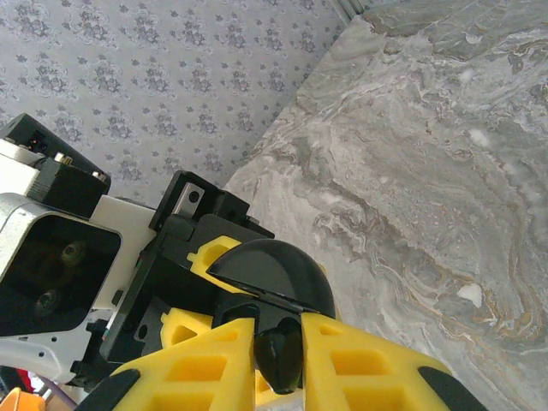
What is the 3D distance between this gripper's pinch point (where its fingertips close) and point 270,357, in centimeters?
0.8

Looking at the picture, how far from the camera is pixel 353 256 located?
1.312 feet

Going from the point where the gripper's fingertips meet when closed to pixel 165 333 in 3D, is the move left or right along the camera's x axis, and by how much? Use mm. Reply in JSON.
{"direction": "left", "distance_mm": 45}

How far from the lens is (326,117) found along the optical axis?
1.955 feet

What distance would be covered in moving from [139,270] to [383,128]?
41.7cm

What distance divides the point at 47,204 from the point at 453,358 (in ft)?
1.007

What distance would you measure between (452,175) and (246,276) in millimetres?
340

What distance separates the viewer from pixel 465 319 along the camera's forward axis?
0.936 ft

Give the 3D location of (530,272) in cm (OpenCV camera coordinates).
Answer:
(20.9, 5.5, 27.1)

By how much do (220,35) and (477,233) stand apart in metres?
0.594

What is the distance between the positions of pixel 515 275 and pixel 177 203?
279 mm

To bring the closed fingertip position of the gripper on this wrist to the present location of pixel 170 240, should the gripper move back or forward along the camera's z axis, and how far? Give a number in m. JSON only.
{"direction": "forward", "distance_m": 0.059}

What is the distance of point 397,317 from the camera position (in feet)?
1.068

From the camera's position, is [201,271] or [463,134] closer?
[201,271]

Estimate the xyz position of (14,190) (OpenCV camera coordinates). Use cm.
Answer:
(-9.3, -0.6, 11.9)

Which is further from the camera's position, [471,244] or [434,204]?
[434,204]

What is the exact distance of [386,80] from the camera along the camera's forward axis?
53.6 cm

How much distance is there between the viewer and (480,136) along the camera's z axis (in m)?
0.368

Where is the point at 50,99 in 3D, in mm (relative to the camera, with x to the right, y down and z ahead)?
(-391, -185, 575)

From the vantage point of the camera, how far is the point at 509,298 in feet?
0.892

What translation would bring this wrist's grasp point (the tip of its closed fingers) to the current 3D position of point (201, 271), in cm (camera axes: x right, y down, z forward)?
(-3.1, -0.8, 4.5)

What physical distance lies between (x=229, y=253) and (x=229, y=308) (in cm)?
2.4

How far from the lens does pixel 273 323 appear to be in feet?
0.351

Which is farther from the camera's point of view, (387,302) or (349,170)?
(349,170)

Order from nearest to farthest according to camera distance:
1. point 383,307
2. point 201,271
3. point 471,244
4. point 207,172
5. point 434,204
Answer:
point 201,271 → point 471,244 → point 383,307 → point 434,204 → point 207,172

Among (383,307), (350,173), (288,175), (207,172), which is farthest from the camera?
(207,172)

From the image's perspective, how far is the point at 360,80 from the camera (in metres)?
0.587
